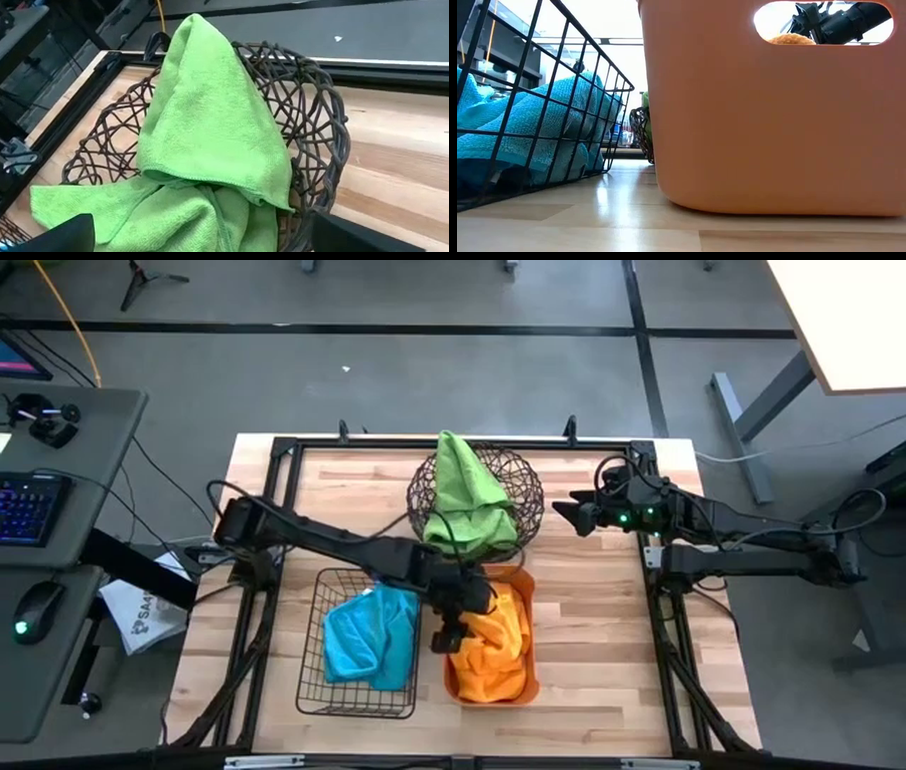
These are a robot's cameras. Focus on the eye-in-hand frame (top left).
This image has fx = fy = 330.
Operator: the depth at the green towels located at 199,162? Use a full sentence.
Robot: The camera sees the green towels located at 199,162 at a depth of 28.5 centimetres.
